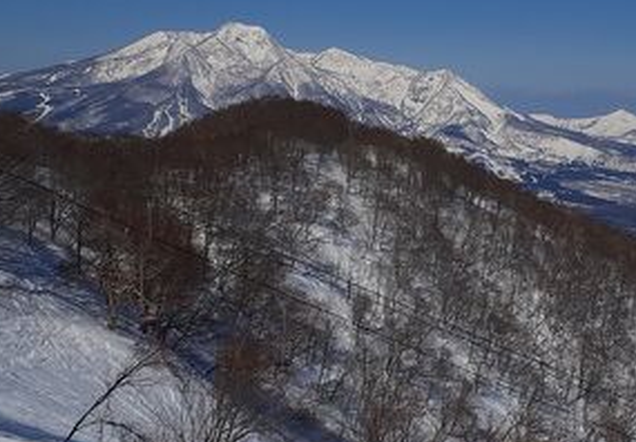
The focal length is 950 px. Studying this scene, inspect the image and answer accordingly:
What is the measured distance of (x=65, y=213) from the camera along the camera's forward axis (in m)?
54.4

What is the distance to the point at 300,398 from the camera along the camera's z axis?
50.0m

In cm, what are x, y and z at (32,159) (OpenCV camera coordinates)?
(-1780, -376, 6077)

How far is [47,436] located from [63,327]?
15516 mm

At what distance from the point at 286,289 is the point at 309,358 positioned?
9683 millimetres

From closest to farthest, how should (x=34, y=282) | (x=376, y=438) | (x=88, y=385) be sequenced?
(x=376, y=438) < (x=88, y=385) < (x=34, y=282)

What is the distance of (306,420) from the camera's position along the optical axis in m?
45.4

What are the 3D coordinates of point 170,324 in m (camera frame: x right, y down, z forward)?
(-7.22, 5.15, 47.11)

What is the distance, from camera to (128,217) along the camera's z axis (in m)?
54.0

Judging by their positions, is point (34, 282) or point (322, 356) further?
point (322, 356)

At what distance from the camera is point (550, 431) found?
56.6 metres

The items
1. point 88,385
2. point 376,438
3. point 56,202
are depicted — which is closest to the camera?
point 376,438

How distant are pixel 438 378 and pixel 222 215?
805 inches

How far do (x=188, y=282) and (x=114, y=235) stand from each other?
442 centimetres

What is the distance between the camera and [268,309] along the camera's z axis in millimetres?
57179

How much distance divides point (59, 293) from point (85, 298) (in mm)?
1642

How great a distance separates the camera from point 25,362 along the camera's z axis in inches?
1436

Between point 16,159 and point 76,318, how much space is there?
16924 mm

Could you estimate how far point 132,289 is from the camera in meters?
45.4

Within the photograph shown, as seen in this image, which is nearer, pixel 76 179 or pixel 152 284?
pixel 152 284

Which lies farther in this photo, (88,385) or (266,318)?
(266,318)

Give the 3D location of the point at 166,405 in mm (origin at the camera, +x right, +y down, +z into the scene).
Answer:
(-6057, 7409, 38206)

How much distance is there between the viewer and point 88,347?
41222 millimetres
